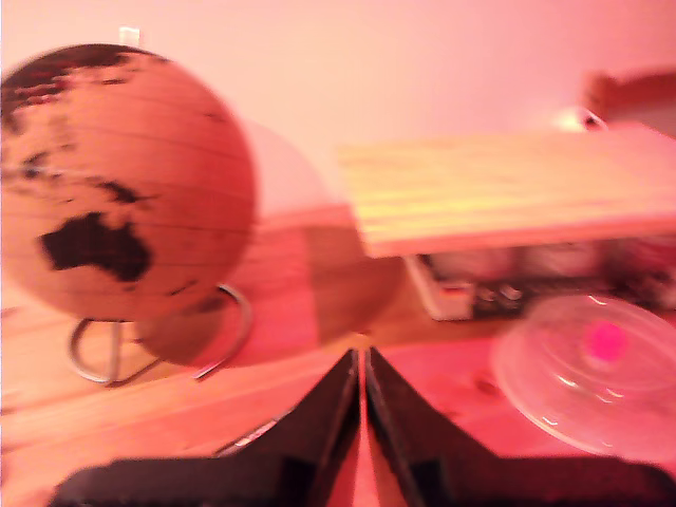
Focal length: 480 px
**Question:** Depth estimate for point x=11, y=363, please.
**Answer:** Roughly 20.4 inches

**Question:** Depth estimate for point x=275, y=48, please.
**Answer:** Roughly 26.7 inches

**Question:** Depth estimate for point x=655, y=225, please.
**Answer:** Roughly 18.5 inches

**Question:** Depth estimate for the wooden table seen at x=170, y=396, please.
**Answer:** Roughly 18.6 inches

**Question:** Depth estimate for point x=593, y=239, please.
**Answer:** Roughly 18.4 inches

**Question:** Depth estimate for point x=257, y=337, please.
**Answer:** Roughly 21.6 inches

